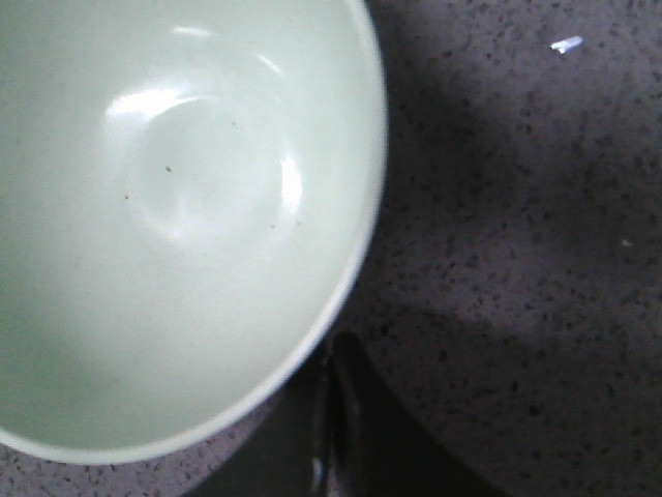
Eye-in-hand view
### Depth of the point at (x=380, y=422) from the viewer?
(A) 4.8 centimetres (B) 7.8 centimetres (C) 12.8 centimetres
(B) 7.8 centimetres

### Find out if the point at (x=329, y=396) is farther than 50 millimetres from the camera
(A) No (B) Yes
(B) Yes

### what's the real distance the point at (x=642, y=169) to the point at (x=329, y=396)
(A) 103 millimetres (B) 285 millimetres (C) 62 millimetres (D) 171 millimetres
(A) 103 millimetres

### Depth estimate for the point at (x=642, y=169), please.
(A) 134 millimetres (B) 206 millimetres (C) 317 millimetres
(A) 134 millimetres

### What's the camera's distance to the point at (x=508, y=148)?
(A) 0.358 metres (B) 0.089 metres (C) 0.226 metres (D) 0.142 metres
(D) 0.142 metres

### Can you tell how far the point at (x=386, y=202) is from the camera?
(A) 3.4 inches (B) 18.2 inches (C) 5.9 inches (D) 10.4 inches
(C) 5.9 inches

